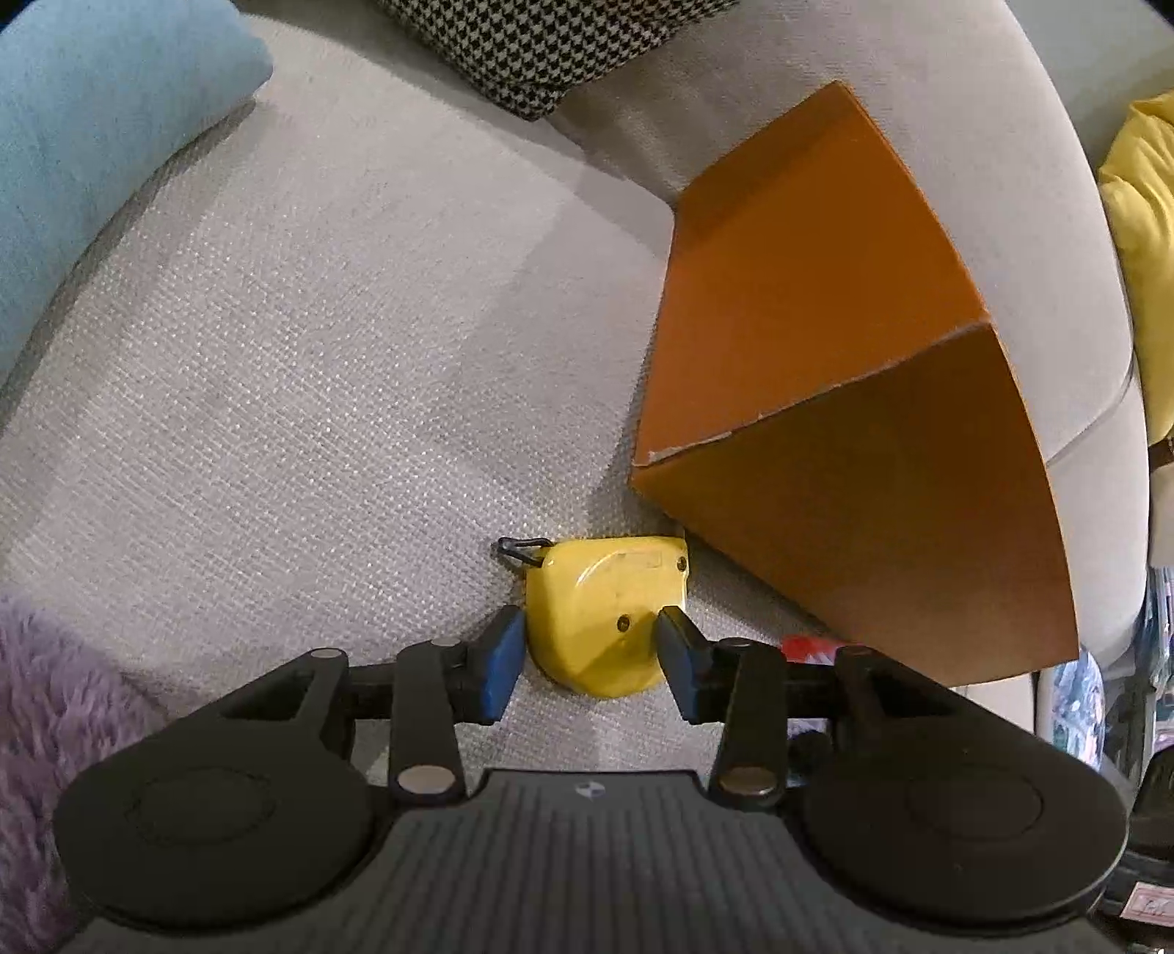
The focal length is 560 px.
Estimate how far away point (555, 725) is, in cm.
16.0
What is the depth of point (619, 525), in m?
0.190
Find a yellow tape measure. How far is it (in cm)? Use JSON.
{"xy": [604, 624], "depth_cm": 15.1}
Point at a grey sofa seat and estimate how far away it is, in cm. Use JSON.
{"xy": [293, 366], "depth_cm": 13.9}
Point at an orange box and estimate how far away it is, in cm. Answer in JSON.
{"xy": [843, 439], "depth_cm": 13.4}
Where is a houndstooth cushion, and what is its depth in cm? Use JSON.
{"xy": [551, 44], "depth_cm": 17.7}
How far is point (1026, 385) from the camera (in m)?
0.338
